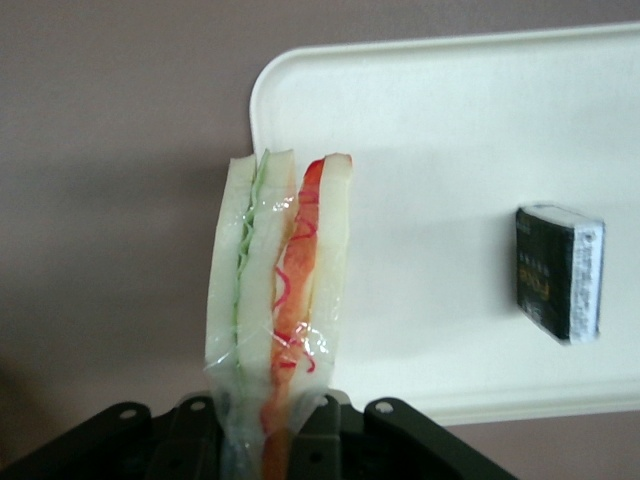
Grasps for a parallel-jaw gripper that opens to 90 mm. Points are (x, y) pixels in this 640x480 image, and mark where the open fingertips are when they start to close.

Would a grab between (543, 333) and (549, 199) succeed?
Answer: Yes

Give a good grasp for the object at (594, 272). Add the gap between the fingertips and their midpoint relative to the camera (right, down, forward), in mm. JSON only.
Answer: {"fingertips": [[531, 332], [570, 198]], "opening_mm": 88, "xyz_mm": [141, 15, 239]}

